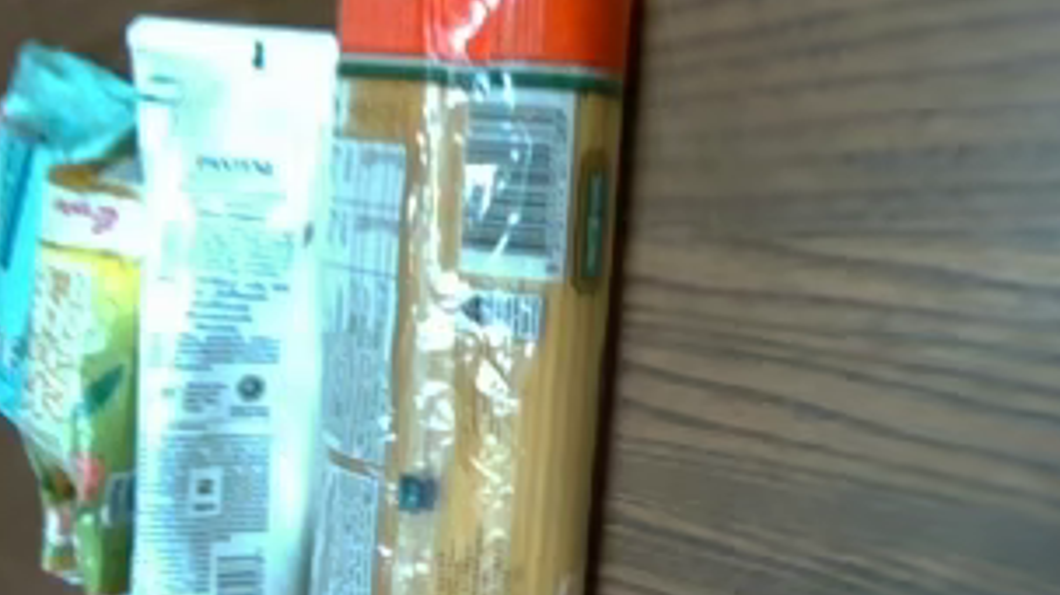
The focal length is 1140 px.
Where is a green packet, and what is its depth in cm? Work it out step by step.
Position in the image: (75, 414)
Edges: (72, 578), (85, 165)
Span in the image = √((85 − 72)² + (578 − 165)²) = 413 px
Real span ≈ 13.2 cm
Depth = focal length × real span / span in the image = 1140 × 13.2 / 413 = 36.4 cm
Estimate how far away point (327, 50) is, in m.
0.323
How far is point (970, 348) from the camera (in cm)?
24.1
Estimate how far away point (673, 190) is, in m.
0.280
